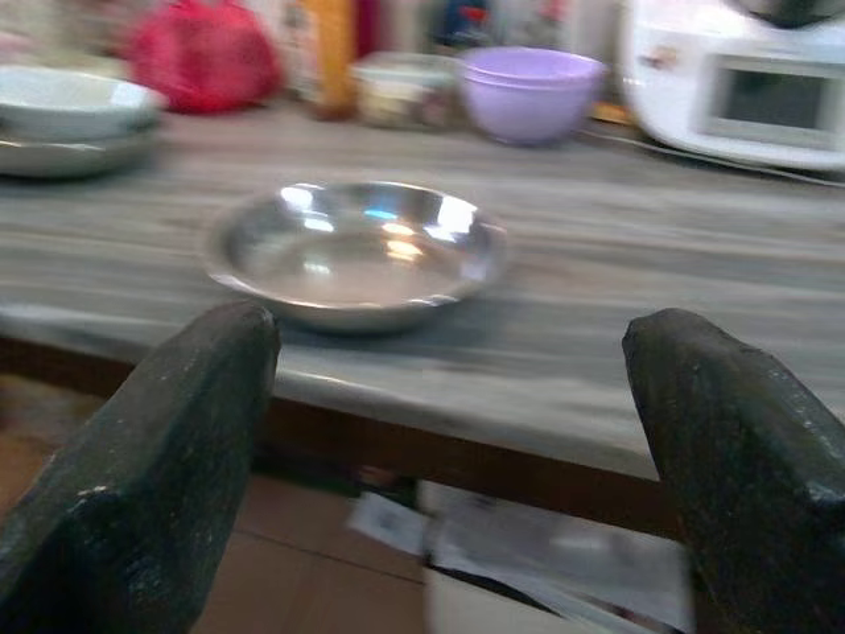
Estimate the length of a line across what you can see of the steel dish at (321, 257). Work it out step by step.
Actual span: about 15.0 cm
Endpoints: (210, 257), (505, 257)
Span in pixels = 505 - 210 = 295 px
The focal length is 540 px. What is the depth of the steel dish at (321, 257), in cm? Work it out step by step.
Depth = focal length * actual span / span in pixels = 540 * 15.0 / 295 = 27.5 cm
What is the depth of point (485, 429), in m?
0.213
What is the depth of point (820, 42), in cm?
46.8
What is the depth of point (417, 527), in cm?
95.4
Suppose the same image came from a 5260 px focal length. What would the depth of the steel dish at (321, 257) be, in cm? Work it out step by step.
Depth = focal length * actual span / span in pixels = 5260 * 15.0 / 295 = 267.5 cm
